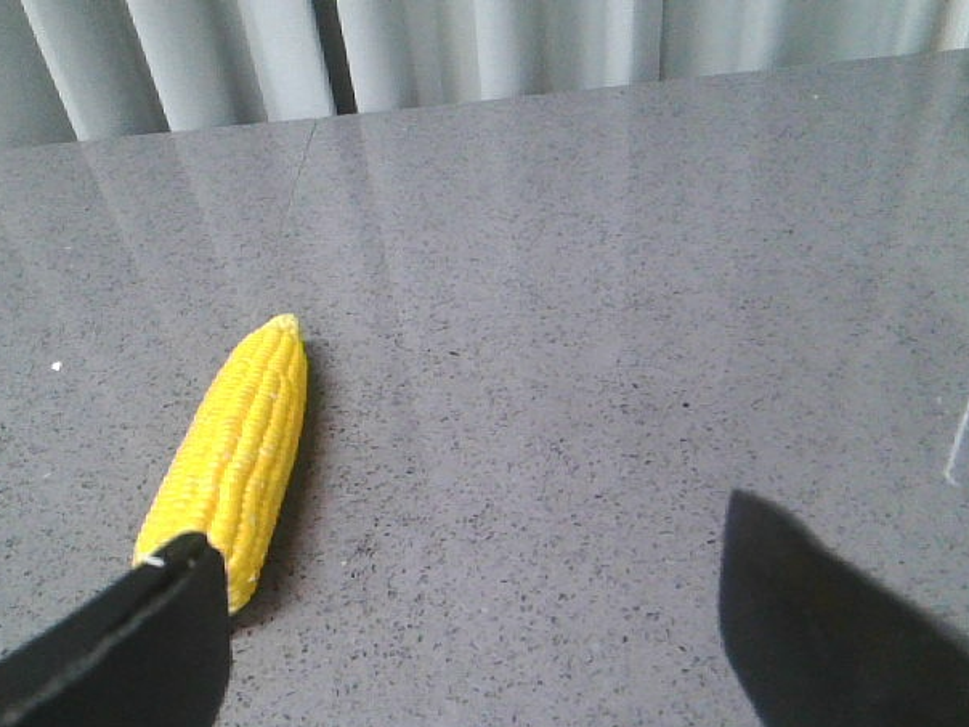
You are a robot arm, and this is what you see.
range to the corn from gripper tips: 21.6 cm.
